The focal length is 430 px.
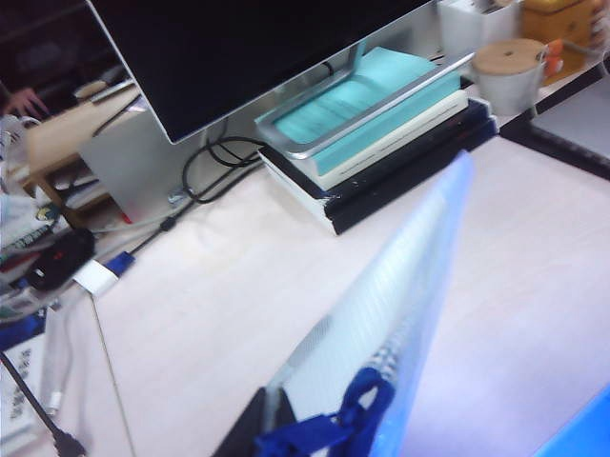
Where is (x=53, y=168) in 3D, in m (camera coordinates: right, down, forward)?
(-0.399, -0.093, 0.670)

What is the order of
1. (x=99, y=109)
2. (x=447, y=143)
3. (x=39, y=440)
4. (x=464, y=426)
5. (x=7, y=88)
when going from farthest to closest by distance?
1. (x=99, y=109)
2. (x=7, y=88)
3. (x=447, y=143)
4. (x=39, y=440)
5. (x=464, y=426)

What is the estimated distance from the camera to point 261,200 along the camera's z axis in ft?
2.226

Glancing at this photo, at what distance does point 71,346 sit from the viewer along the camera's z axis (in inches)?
22.13

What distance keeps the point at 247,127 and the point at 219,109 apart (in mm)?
194

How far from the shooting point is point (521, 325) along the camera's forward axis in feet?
1.369

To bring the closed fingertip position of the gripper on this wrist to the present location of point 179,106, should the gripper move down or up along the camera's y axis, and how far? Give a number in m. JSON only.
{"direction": "up", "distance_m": 0.176}

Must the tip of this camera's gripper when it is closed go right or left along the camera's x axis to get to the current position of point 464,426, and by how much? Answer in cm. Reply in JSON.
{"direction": "right", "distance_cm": 13.7}

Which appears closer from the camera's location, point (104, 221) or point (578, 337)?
point (578, 337)

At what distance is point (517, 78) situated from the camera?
60.8 cm

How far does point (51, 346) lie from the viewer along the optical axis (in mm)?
556

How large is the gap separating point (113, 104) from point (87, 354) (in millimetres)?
447

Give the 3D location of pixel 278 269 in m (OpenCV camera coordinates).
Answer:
(-0.044, 0.052, 0.558)

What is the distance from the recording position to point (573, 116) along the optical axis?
0.582m

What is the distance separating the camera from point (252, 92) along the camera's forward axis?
20.69 inches

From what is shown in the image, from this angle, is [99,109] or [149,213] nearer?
[149,213]

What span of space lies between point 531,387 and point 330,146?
1.146 ft

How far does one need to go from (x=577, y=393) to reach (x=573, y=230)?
191mm

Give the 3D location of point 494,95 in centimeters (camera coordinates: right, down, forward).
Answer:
(26.8, -19.8, 64.3)

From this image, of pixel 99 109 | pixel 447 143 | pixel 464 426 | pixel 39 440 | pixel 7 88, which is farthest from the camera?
pixel 99 109

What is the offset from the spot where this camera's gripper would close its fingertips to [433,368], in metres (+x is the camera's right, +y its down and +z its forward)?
(0.123, 0.094, 0.315)

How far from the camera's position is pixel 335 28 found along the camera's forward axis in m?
0.543

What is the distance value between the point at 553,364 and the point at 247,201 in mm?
468

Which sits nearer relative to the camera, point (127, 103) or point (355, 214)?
point (355, 214)

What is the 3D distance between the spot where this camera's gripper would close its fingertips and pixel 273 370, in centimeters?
37.9

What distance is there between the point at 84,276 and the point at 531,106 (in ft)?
2.324

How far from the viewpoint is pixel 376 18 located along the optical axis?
0.570 metres
